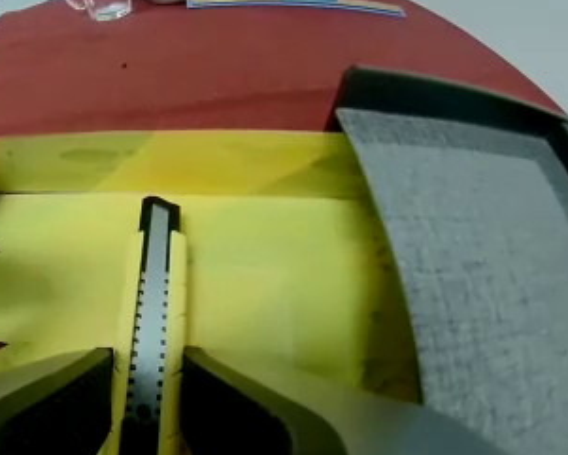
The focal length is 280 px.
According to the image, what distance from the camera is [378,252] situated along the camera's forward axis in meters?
0.161

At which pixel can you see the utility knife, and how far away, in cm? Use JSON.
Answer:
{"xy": [153, 340], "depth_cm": 9.8}

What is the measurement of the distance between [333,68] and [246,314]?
247mm

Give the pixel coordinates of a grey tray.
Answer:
[495, 287]

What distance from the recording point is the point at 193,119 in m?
0.194

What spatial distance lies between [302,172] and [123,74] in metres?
0.198

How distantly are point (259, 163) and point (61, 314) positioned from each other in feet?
0.404

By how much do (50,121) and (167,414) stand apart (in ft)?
0.746

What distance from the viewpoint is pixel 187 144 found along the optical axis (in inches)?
5.02

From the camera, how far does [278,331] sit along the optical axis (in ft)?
0.411

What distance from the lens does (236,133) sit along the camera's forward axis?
12.9cm

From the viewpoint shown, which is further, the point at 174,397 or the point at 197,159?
the point at 197,159

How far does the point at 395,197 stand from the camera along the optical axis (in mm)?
109

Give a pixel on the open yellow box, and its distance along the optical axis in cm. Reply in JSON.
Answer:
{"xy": [306, 287], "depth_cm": 13.8}

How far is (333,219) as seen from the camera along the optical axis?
0.164 metres

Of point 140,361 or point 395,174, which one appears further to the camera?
point 395,174

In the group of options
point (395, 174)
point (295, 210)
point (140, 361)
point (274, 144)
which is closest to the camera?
point (140, 361)

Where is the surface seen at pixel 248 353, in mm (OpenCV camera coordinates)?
(-12, 53, 117)

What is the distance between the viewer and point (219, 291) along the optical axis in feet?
0.422

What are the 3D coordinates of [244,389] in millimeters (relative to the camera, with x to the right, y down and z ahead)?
(-8, 45, 75)
